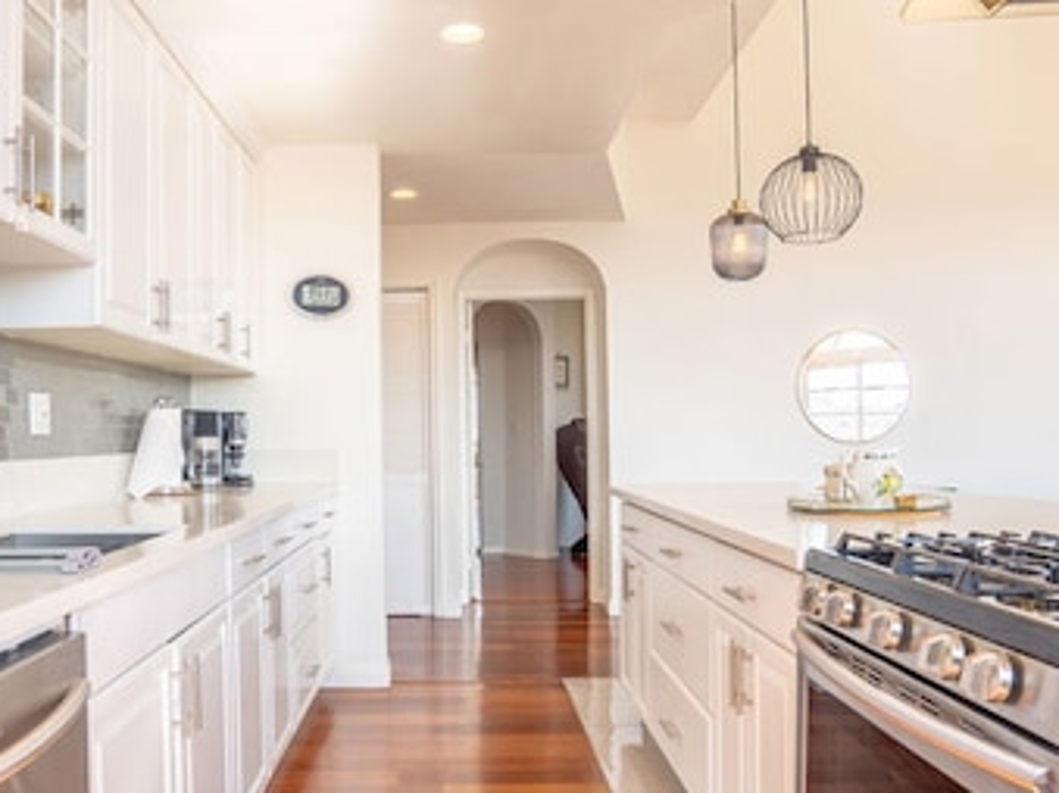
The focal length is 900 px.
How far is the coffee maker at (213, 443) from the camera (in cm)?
360.9
